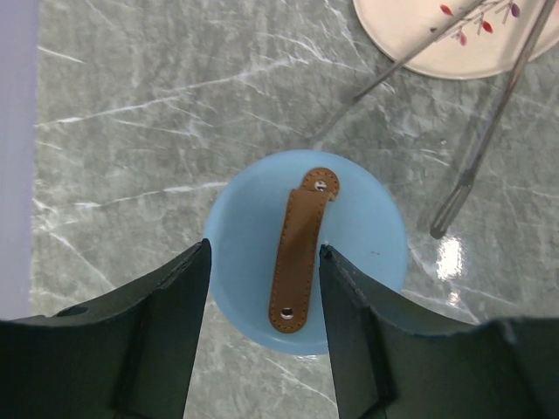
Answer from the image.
How far does the camera sit from the brown strap at (290, 298)?
=> 162 millimeters
How far is the brown strap at (290, 298) laterally from where the fingertips are?
=> right 12 millimeters
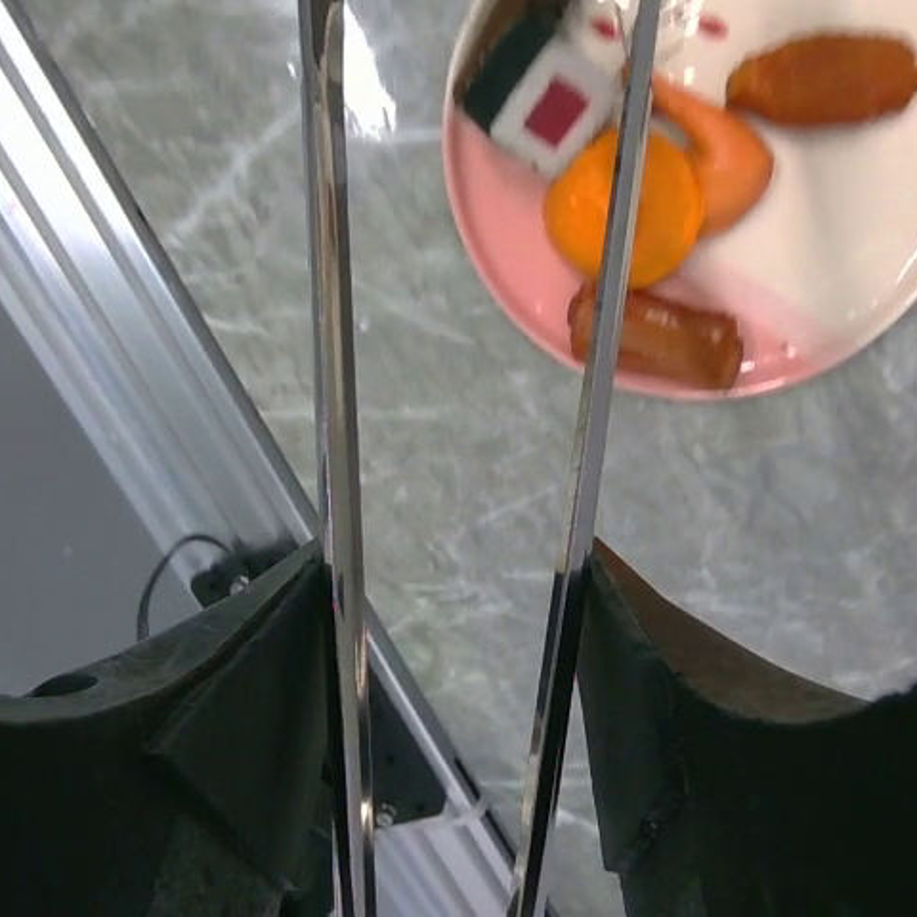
How far does the camera sit from the sushi roll at (539, 96)?
=> 258 millimeters
How far is the brown sausage at (824, 77) laterally from where the fingertips are?
=> right 127 millimeters
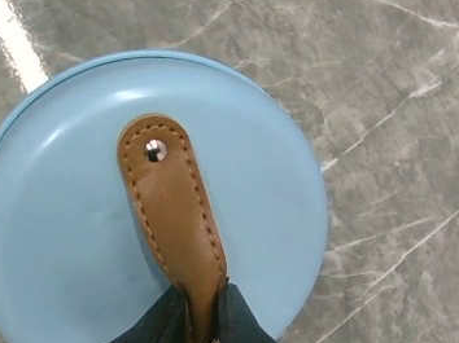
How far does the camera sit from the brown strap at (156, 161)?
=> 129 millimeters
How far is the brown strap at (156, 161) laterally from where the fingertips are?
=> left 11 millimeters
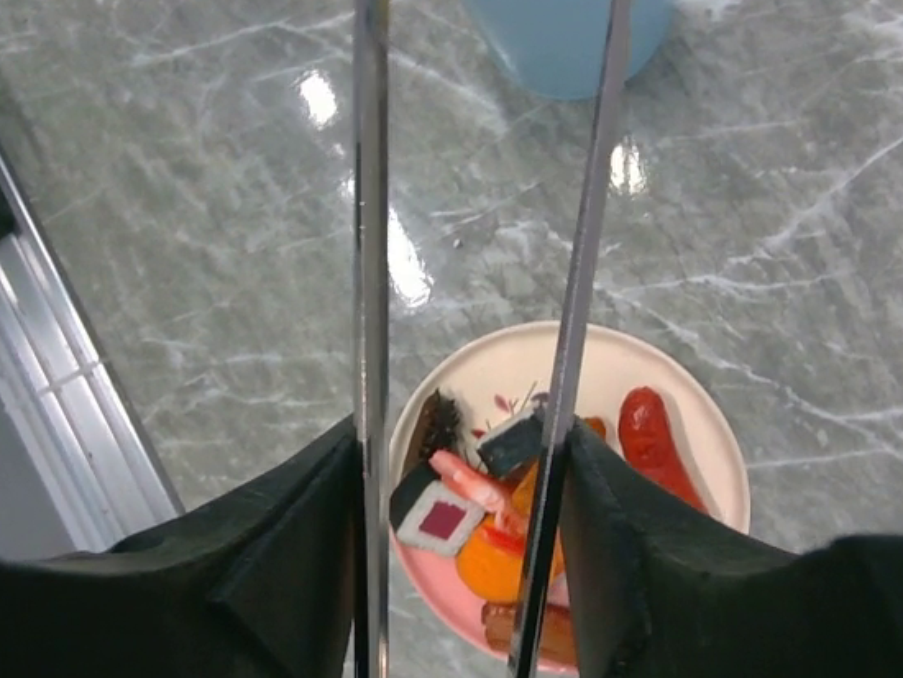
How far does the camera sit from the pink plate at (501, 370)?
=> 376 millimeters
How far is the pink plate at (501, 370) laterally from where the fingertips are?
=> right 13 millimeters
